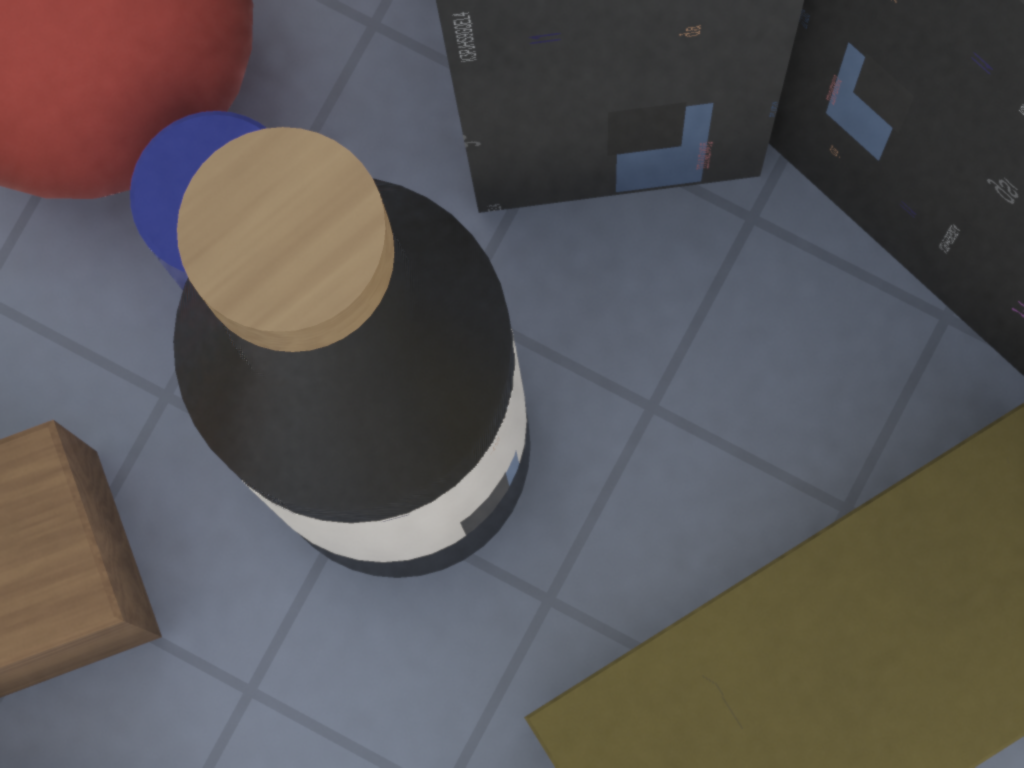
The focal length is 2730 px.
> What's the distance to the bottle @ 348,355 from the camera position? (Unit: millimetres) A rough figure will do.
420 mm.
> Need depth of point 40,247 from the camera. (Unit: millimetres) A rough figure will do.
630 mm.
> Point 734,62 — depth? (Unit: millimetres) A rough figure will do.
527 mm.
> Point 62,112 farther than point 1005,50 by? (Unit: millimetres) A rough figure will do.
116 mm.
